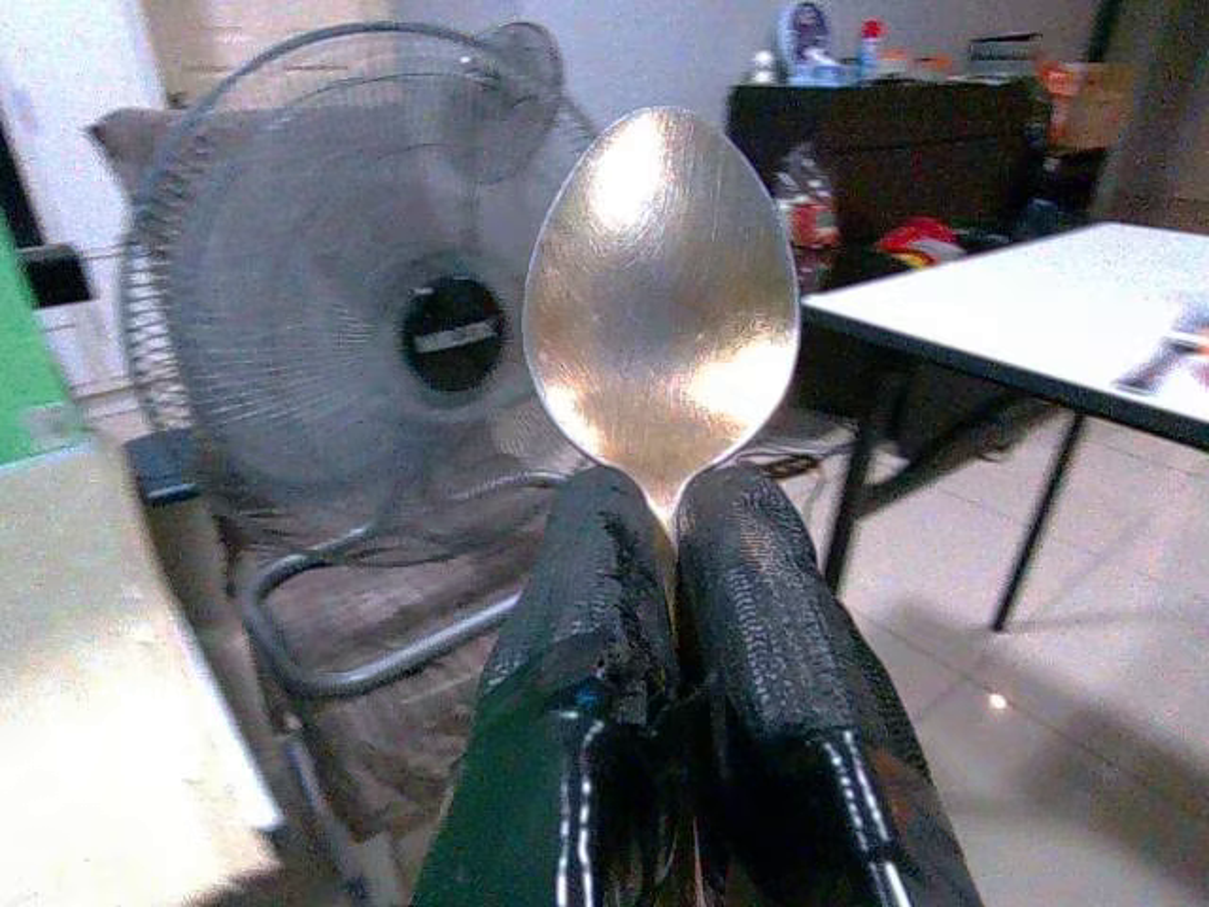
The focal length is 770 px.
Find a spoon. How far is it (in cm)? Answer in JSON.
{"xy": [660, 305], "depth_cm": 11.6}
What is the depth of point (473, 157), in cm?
58.4
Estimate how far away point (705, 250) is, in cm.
11.4
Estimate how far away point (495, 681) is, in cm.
6.3
